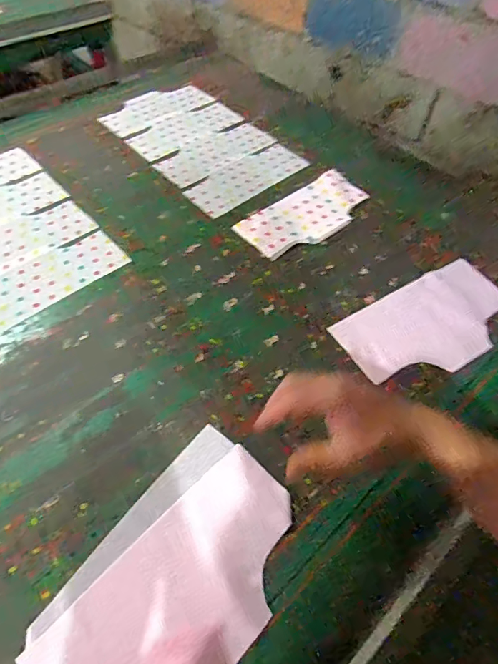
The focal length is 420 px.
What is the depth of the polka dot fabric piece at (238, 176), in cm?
91.8
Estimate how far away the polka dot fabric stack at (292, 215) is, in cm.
83.3
